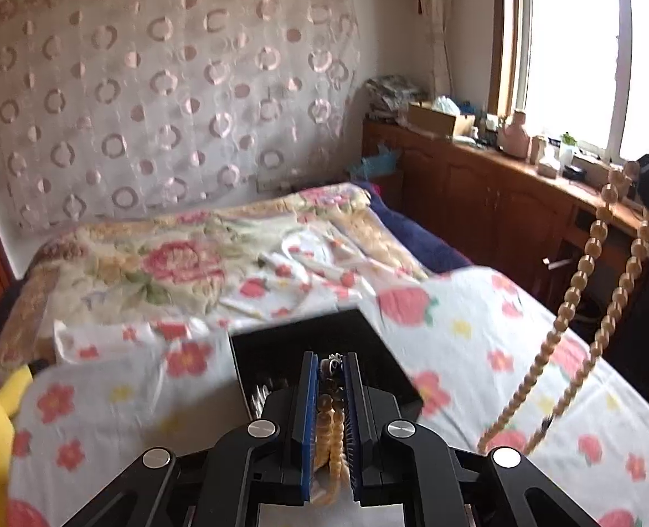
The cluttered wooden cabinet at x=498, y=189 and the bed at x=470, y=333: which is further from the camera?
the cluttered wooden cabinet

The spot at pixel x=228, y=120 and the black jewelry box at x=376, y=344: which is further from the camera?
the spot at pixel x=228, y=120

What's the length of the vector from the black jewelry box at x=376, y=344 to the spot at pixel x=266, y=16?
roughly 201 centimeters

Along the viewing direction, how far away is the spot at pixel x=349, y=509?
roughly 21 centimeters

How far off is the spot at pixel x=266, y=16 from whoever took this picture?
roughly 157 centimeters

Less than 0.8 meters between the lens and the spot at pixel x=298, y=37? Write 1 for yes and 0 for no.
0

